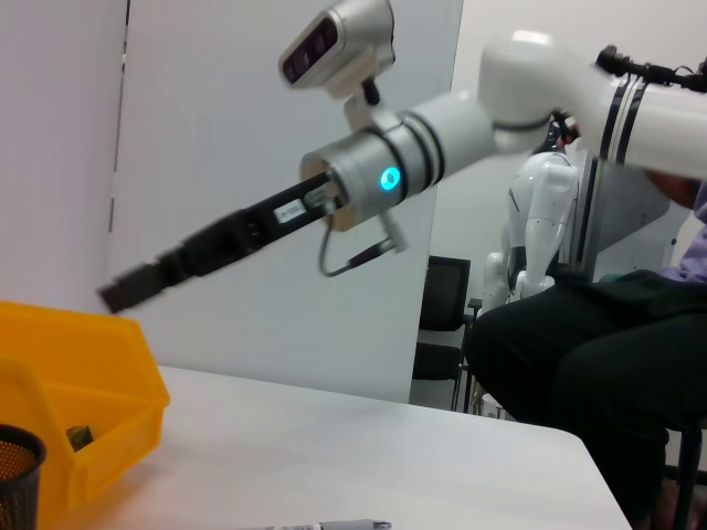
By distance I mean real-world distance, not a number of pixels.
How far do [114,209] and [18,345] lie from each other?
13.26 inches

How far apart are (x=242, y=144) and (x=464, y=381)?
6.742 feet

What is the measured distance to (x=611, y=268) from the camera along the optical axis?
193.2cm

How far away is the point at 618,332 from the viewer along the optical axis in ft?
3.727

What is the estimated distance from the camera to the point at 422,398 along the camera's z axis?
273.7 centimetres

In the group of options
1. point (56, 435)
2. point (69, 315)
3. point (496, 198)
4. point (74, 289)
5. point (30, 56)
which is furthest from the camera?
point (496, 198)

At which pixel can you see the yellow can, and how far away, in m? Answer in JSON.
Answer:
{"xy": [77, 377], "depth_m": 0.539}

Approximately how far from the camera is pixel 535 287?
6.121 ft

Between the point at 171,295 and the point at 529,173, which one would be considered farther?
the point at 529,173

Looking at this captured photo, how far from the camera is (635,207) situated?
1900 mm

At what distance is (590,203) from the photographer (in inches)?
76.67

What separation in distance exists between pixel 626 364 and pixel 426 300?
5.781 ft

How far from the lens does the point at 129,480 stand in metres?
0.527

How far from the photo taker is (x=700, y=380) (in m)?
0.964

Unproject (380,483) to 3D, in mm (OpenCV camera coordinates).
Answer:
(30, 185, 579)

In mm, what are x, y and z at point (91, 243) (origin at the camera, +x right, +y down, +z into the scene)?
(-308, -29, 819)

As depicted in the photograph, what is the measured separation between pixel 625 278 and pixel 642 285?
0.076m

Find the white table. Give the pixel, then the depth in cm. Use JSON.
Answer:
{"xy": [387, 443], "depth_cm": 67.4}

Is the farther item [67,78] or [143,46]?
[143,46]
